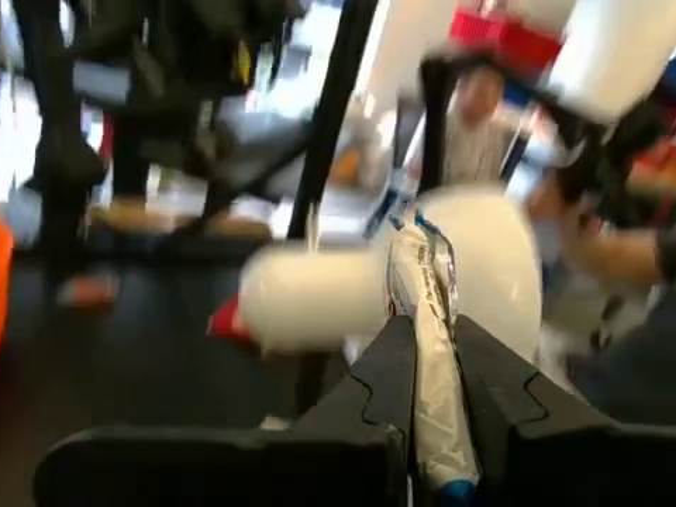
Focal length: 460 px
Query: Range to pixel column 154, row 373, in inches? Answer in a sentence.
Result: Pixel column 154, row 373 sits 21.5 in from the camera.
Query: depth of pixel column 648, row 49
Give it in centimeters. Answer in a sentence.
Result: From the viewpoint of this photo, pixel column 648, row 49 is 257.3 cm away.
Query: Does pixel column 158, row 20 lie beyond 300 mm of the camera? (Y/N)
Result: Y
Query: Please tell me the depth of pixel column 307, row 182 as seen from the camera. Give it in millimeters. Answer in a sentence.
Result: In this image, the depth of pixel column 307, row 182 is roughly 760 mm.
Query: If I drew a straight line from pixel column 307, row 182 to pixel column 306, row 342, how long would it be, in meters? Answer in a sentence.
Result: The actual distance between pixel column 307, row 182 and pixel column 306, row 342 is close to 0.534 m.
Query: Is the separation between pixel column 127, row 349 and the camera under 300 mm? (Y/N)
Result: N
